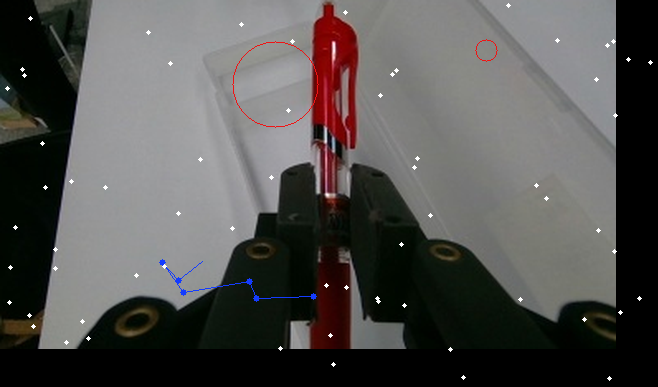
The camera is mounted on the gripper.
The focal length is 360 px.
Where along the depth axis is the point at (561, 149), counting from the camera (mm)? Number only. 196
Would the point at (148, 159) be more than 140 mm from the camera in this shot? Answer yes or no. Yes.
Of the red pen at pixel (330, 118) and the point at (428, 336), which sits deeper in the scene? red pen at pixel (330, 118)
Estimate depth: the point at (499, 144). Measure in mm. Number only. 199
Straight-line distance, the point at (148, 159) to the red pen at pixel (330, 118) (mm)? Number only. 147
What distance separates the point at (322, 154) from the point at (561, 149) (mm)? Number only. 168
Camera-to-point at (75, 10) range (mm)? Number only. 1366
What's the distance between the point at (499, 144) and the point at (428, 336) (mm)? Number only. 166
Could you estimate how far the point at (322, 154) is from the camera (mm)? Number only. 93
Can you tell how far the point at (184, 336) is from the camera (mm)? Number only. 58
